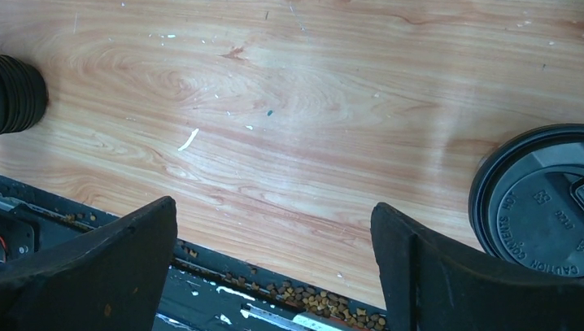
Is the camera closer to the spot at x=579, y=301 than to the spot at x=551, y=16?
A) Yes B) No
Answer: A) Yes
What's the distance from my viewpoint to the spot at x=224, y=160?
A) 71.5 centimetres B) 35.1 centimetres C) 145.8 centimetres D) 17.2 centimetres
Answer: B) 35.1 centimetres
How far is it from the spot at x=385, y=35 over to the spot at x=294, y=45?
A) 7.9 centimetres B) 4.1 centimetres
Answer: A) 7.9 centimetres
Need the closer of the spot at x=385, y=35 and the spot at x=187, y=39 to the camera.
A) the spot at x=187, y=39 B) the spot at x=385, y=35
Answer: B) the spot at x=385, y=35
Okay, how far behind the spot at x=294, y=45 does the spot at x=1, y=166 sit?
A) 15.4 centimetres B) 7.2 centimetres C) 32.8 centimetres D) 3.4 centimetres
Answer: A) 15.4 centimetres
